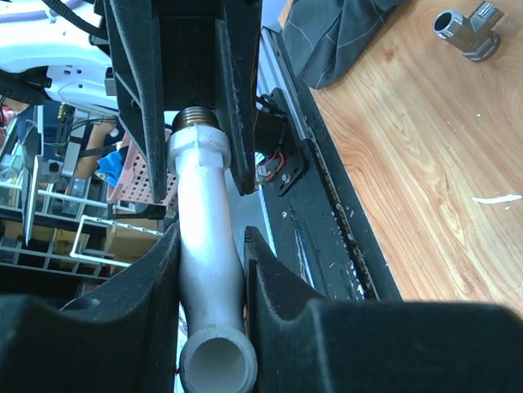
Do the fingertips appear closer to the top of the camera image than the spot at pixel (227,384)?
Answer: Yes.
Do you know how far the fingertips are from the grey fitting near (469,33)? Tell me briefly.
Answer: Roughly 27.4 centimetres.
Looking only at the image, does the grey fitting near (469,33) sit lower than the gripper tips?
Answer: No.
